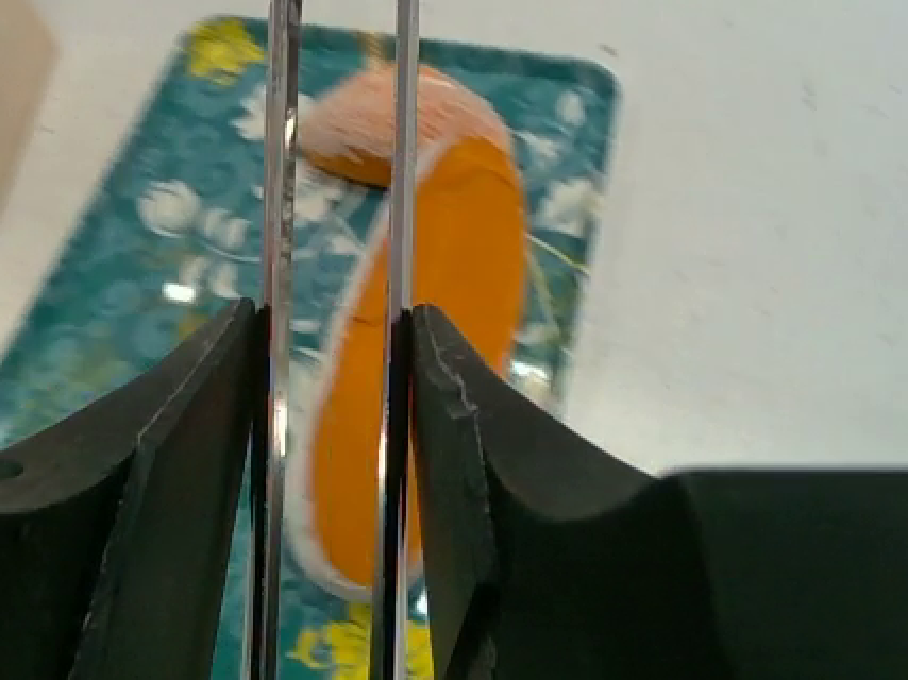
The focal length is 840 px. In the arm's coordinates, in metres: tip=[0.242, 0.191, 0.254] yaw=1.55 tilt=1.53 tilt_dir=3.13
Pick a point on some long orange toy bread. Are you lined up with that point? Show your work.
Long orange toy bread: pixel (473, 205)
Going straight down, the gripper lands at: (437, 617)
Gap right in the picture ≈ 0.028 m
Gap up in the picture ≈ 0.158 m
Picture right, in the arm's axes = (cos(yaw), sin(yaw)) = (cos(1.55), sin(1.55)) = (0.021, 1.000)
Picture up, in the arm's axes = (-sin(yaw), cos(yaw)) = (-1.000, 0.021)
Move = gap right * picture right + gap up * picture up = 0.028 * (0.021, 1.000) + 0.158 * (-1.000, 0.021) = (-0.157, 0.031) m
Goal = tip + move = (0.242, 0.191) + (-0.157, 0.031) = (0.085, 0.222) m
Distance to move = sqrt((-0.157)^2 + 0.031^2) = 0.160 m
Lined up (within 0.02 m)? 0.160 >= 0.02, so no
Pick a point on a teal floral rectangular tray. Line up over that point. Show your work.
Teal floral rectangular tray: pixel (164, 247)
Going straight down, the gripper lands at: (437, 617)
Gap right in the picture ≈ -0.138 m
Gap up in the picture ≈ 0.186 m
Picture right, in the arm's axes = (cos(yaw), sin(yaw)) = (cos(1.55), sin(1.55)) = (0.021, 1.000)
Picture up, in the arm's axes = (-sin(yaw), cos(yaw)) = (-1.000, 0.021)
Move = gap right * picture right + gap up * picture up = -0.138 * (0.021, 1.000) + 0.186 * (-1.000, 0.021) = (-0.189, -0.134) m
Goal = tip + move = (0.242, 0.191) + (-0.189, -0.134) = (0.053, 0.057) m
Distance to move = sqrt((-0.189)^2 + (-0.134)^2) = 0.232 m
Lined up already (within 0.02 m)? 0.232 >= 0.02, so no
